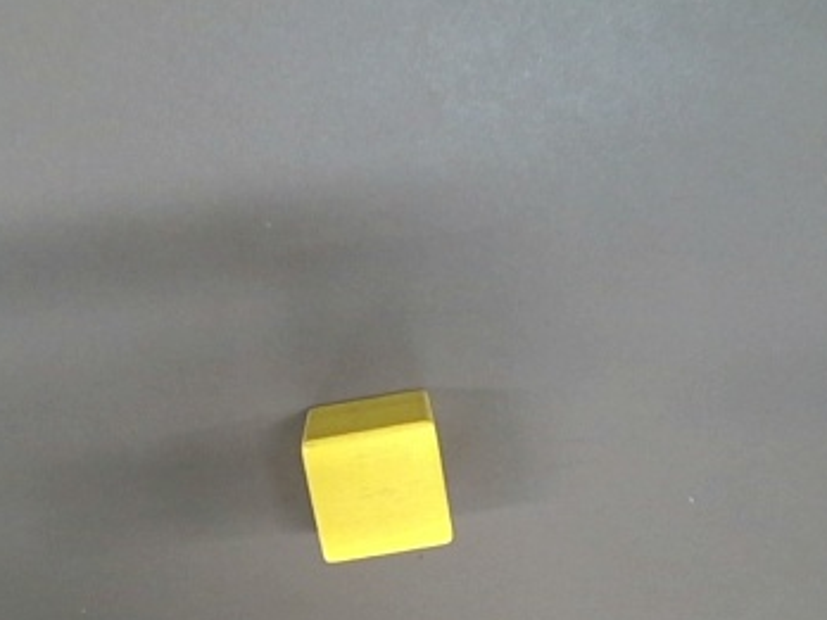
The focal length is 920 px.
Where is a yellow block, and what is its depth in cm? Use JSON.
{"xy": [374, 471], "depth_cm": 34.3}
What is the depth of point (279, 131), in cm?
35.4
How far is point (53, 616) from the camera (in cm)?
40.4
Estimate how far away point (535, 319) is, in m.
0.374
